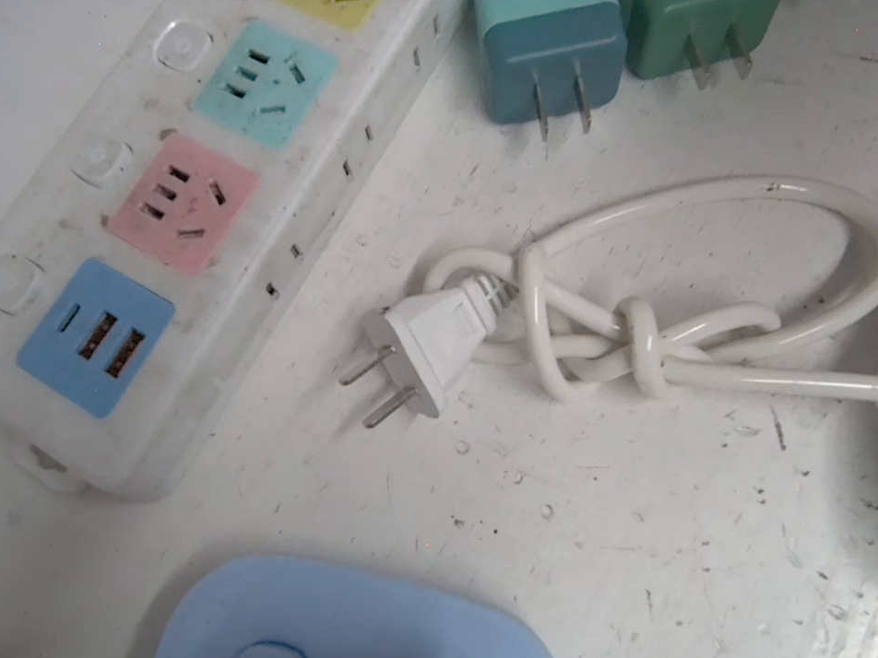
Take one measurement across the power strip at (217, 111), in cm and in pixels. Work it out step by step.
True size ≈ 8.2 cm
Opposite edges: (129, 48), (349, 205)
Size in pixels = √((349 − 129)² + (205 − 48)²) = 270 px
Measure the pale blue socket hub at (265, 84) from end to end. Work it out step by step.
True size ≈ 3.3 cm
Opposite edges: (238, 132), (293, 36)
Size in pixels = √((293 − 238)² + (132 − 36)²) = 111 px
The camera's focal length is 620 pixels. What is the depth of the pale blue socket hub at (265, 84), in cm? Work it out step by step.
Depth = focal length × true size ÷ size in pixels = 620 × 3.3 ÷ 111 = 18.4 cm
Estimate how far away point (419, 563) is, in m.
0.17
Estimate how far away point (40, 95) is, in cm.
23.2
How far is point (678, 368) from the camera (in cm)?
16.2
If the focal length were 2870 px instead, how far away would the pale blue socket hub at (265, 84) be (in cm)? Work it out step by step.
Depth = focal length × true size ÷ size in pixels = 2870 × 3.3 ÷ 111 = 85.3 cm
